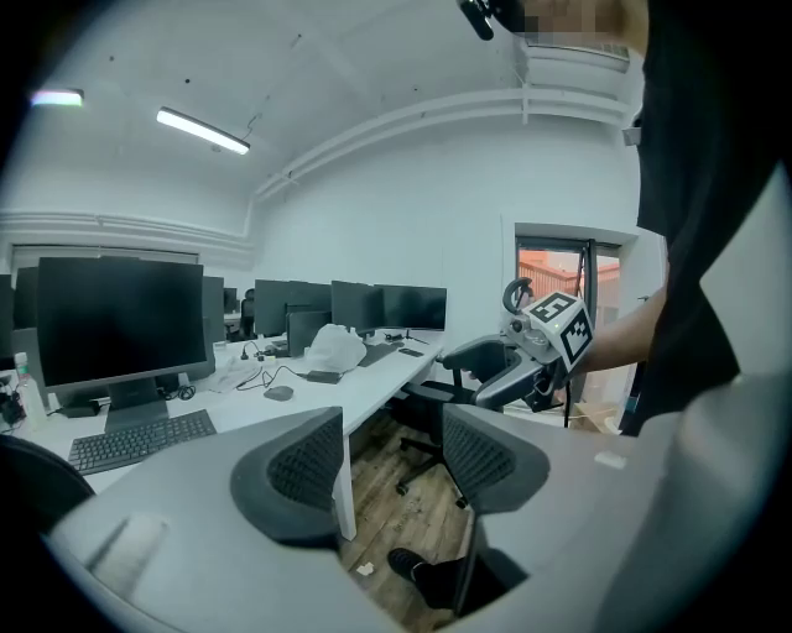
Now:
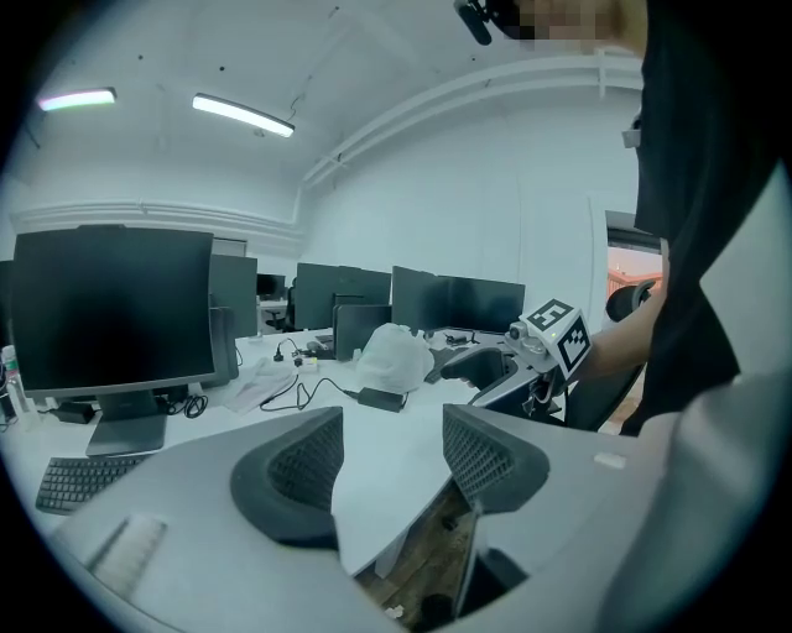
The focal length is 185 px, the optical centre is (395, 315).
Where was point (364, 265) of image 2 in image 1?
[310, 279]
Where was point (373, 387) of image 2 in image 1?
[317, 369]
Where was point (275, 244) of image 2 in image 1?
[227, 256]
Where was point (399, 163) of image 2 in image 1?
[344, 183]
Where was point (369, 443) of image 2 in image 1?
[314, 400]
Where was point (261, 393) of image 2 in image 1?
[236, 381]
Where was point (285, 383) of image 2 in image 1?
[252, 373]
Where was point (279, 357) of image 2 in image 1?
[245, 357]
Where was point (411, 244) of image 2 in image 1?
[354, 257]
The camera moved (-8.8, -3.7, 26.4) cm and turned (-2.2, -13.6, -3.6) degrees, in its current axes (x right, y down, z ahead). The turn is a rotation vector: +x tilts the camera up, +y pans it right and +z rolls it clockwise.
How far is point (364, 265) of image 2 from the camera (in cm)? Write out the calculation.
Same point in image 1: (310, 279)
Lens distortion: small
Corrected for the turn = (310, 279) rotated by (2.2, 13.6, 3.6) degrees = (361, 271)
Parallax in y = 271 - 265 = 6 px, too small to triangulate
Estimated depth ≈ 222.9 cm
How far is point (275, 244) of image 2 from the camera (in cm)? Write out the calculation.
Same point in image 1: (227, 256)
Lens distortion: too large to triangulate
Estimated depth ≈ 299.2 cm
